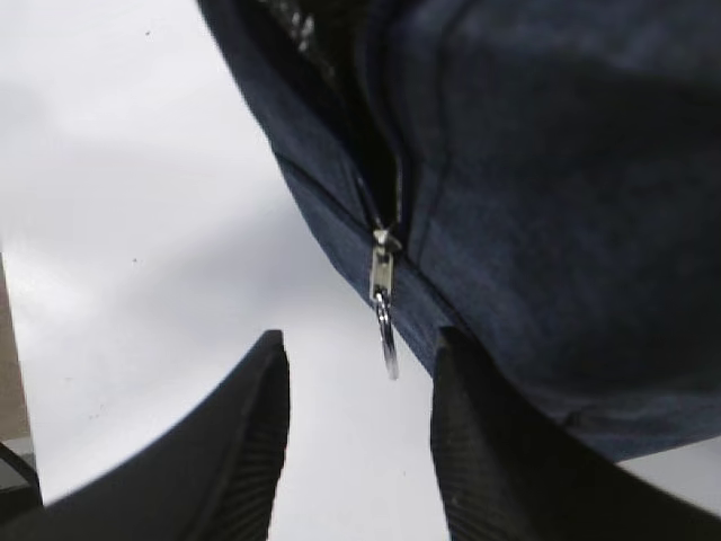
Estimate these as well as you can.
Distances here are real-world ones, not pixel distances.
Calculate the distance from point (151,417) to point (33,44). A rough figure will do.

28 cm

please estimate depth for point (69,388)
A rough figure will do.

25 cm

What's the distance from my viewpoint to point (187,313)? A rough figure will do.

26 cm

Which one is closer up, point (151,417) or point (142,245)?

point (151,417)

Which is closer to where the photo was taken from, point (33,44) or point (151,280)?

point (151,280)

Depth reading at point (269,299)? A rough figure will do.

25 cm

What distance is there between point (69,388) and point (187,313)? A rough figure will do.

6 cm

